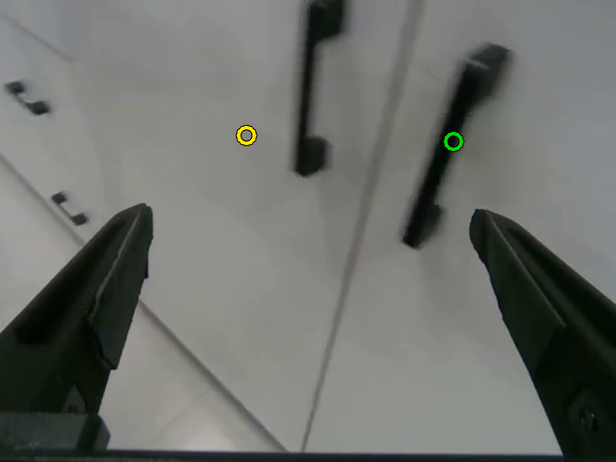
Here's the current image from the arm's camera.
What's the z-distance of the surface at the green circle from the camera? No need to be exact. The depth is 18 centimetres.
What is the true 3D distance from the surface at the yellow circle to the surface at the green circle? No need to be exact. Approximately 17 centimetres.
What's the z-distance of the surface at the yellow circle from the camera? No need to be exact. The surface at the yellow circle sits about 31 centimetres away.
